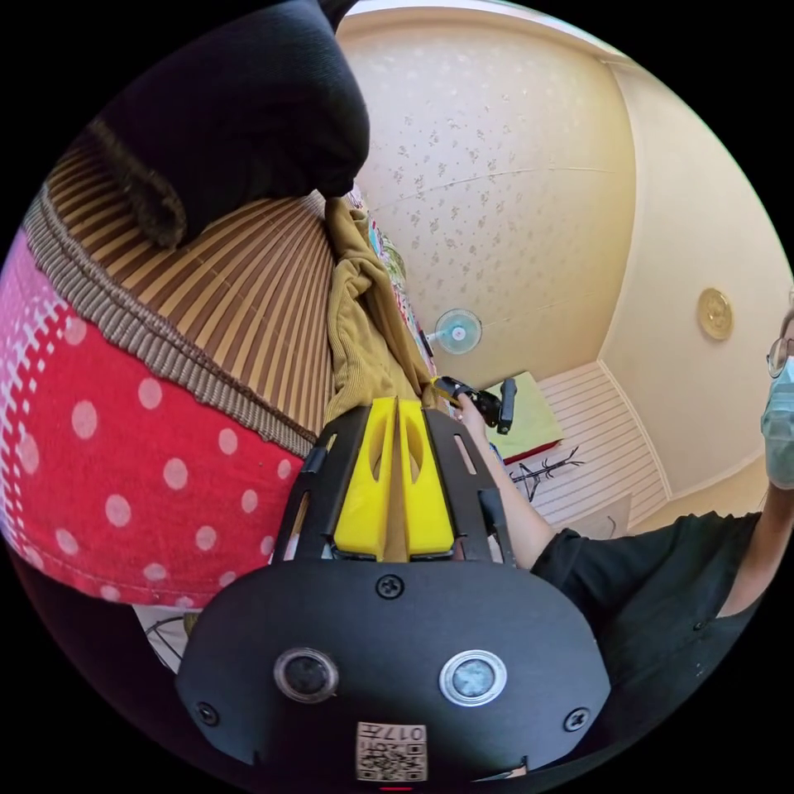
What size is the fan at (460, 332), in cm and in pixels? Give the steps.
Real size ≈ 38.9 cm
Edge pixels: (437, 320), (478, 342)
Size in the image = sqrt((478 - 437)^2 + (342 - 320)^2) = 47 px
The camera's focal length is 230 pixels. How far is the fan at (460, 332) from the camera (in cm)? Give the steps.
Depth = focal length * real size / size in the image = 230 * 38.9 / 47 = 190.4 cm
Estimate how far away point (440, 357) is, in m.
2.456
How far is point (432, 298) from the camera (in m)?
1.919
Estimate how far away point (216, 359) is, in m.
0.072
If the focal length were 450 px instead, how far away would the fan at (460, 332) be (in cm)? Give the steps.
Depth = focal length * real size / size in the image = 450 * 38.9 / 47 = 372.4 cm
